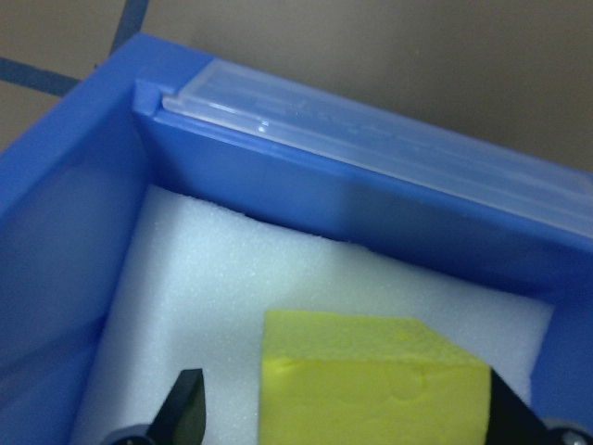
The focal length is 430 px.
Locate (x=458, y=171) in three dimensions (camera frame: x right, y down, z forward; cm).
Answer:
(5.6, -1.8, 15.1)

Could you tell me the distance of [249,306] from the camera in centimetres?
17.1

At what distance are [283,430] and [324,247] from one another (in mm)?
79

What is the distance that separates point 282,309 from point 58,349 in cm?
7.8

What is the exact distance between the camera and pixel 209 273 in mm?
170

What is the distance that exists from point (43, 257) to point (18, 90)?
0.127 meters

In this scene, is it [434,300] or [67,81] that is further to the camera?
[67,81]

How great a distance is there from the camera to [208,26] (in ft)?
0.673

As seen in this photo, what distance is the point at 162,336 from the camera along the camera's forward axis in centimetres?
16.7

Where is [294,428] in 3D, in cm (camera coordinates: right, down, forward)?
(-0.2, 5.3, 11.0)

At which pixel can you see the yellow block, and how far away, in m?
[372, 379], 0.111 m

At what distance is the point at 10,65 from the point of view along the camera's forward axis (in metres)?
0.197

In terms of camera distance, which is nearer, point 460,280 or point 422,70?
point 460,280

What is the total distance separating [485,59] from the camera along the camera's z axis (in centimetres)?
21.4

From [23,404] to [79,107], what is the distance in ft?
0.286

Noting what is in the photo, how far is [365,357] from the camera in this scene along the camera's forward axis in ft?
0.372

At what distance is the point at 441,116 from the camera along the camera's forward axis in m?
0.212

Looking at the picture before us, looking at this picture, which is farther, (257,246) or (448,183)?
(257,246)
